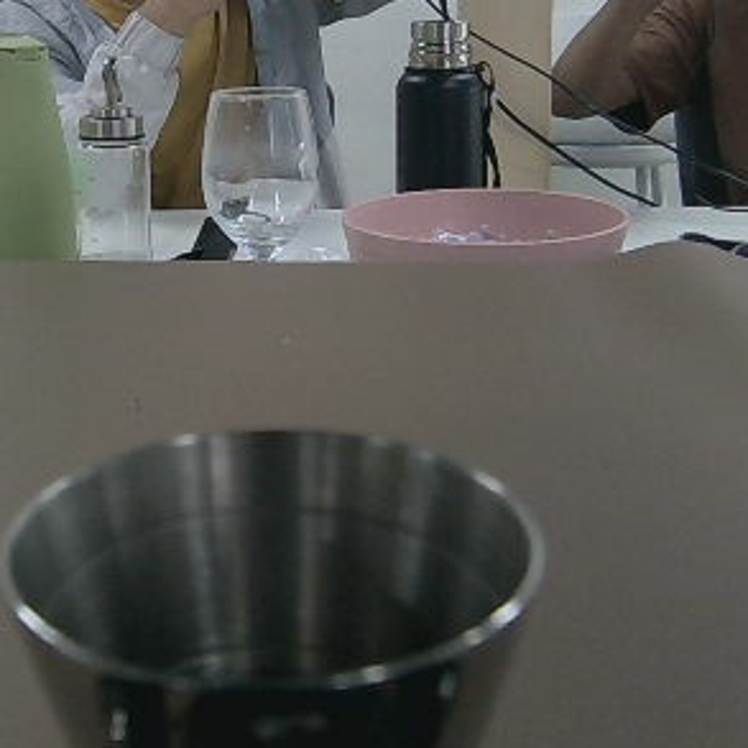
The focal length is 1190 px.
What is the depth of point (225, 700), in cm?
8.3
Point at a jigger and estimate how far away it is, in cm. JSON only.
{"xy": [269, 619], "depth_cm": 12.5}
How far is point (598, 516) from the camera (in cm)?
36.2
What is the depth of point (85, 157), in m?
0.93
